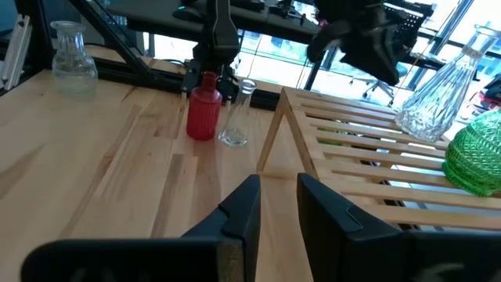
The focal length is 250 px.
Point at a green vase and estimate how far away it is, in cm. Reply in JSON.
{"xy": [472, 164], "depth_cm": 25.6}
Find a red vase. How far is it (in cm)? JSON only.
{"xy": [206, 97], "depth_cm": 46.1}
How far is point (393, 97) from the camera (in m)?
3.371
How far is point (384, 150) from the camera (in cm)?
30.6
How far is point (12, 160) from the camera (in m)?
0.356
